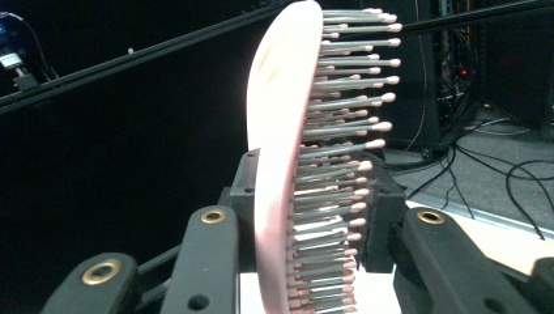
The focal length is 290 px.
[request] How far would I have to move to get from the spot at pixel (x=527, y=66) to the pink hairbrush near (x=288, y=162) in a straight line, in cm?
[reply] 177.3 cm
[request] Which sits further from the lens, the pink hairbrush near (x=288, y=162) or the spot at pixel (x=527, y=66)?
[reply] the spot at pixel (x=527, y=66)
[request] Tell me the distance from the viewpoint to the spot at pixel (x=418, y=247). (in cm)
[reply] 6.3 cm
